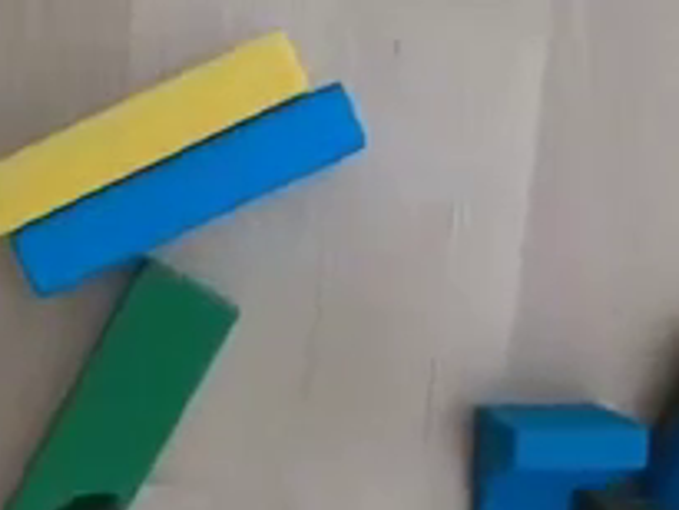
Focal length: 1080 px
the spot at (534,256) depth estimate ... 25.5 centimetres.
the spot at (81,362) observed depth ... 24.2 centimetres.
the spot at (442,167) camera range ... 25.1 centimetres.
the spot at (336,91) camera depth ... 22.4 centimetres.
